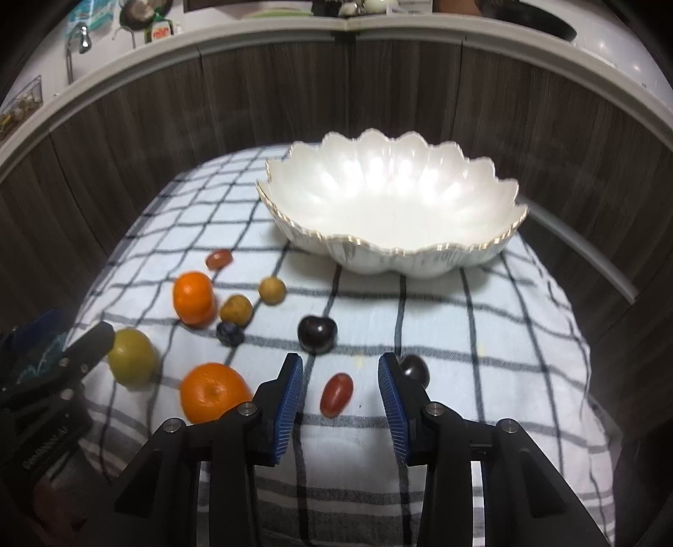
To wedge a folded napkin into the gap between the small red oval fruit located at (x=337, y=392) and the brown-red oval fruit located at (x=218, y=259), which side of the small red oval fruit located at (x=337, y=392) should it go against, from the camera's view: left or right?
[1] right [2] left
[2] left

Which way do you tap the small red oval fruit located at (x=337, y=392), left or right in this view, to close the gap between it and the brown-red oval fruit located at (x=218, y=259)?
[1] right [2] left
[2] left

